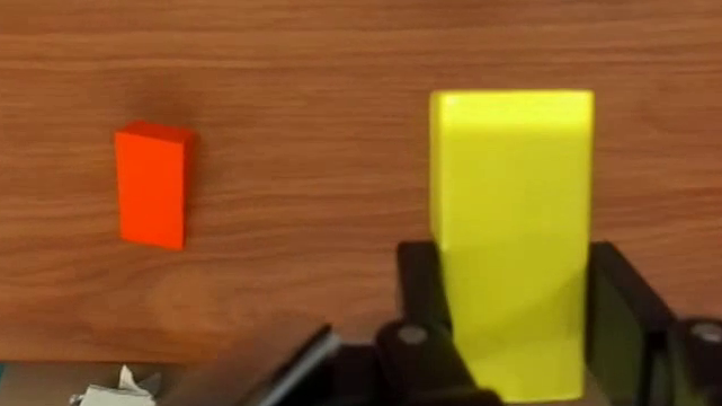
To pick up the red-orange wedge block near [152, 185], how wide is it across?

3.3 cm.

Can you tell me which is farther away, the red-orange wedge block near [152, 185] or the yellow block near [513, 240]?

The red-orange wedge block.

